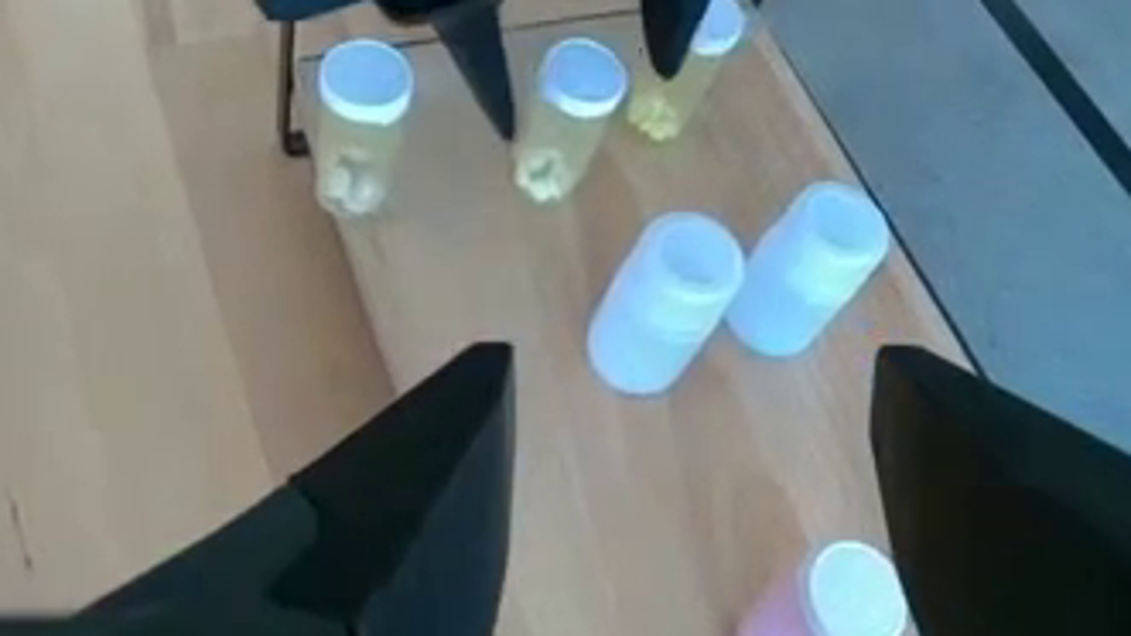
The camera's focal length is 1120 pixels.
If the items were listed from top to bottom as they appear in the image, would the white bottle near (828, 244) come after the white ribbed cap near (363, 76)?
yes
If I want to set a napkin beside the white ribbed cap near (363, 76) on the side away from the pink bottle near (828, 620), which side of the white ribbed cap near (363, 76) is that in the image, left or right?
left
Slicing the image top to bottom at a point between the white bottle near (828, 244) and the white ribbed cap near (363, 76), would the white ribbed cap near (363, 76) be in the right or left half?
left
If only the right half of the picture were kept, would the pink bottle near (828, 620) be cropped out?
no
